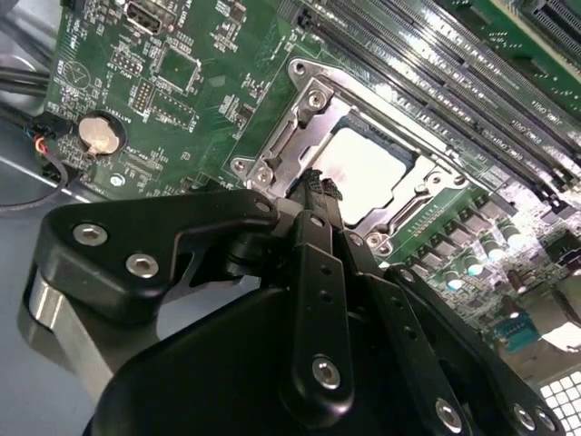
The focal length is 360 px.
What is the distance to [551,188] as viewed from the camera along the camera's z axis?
0.541 feet

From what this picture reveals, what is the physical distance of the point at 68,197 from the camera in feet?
0.635

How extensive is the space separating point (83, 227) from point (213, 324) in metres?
0.033

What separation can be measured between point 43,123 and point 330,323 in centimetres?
16.9

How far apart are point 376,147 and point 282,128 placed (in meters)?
0.043

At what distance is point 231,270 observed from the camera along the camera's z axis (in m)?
0.107

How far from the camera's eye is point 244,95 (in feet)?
0.532

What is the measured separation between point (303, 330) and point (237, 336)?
13 millimetres

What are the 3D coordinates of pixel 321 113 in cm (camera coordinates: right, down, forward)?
(1.4, -4.5, 15.7)

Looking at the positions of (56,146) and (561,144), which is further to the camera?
(56,146)

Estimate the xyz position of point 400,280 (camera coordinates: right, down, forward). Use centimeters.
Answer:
(3.6, 2.0, 11.5)

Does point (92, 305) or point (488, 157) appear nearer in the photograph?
point (92, 305)

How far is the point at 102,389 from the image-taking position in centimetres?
6.2

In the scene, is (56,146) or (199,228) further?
(56,146)

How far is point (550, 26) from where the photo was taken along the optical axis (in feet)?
0.423

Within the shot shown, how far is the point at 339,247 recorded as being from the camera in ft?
0.403

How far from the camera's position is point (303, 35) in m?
0.146
